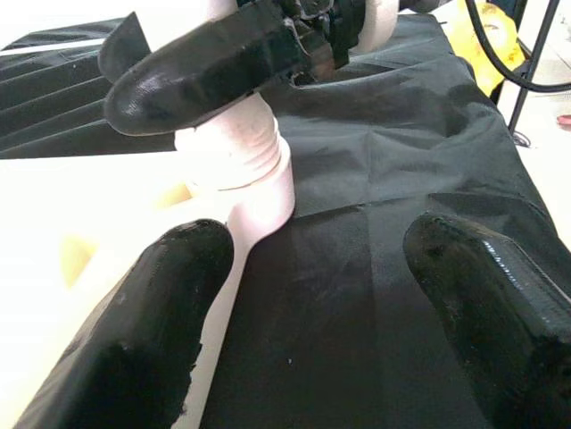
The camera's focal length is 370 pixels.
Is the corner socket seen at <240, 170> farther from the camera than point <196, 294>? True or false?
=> true
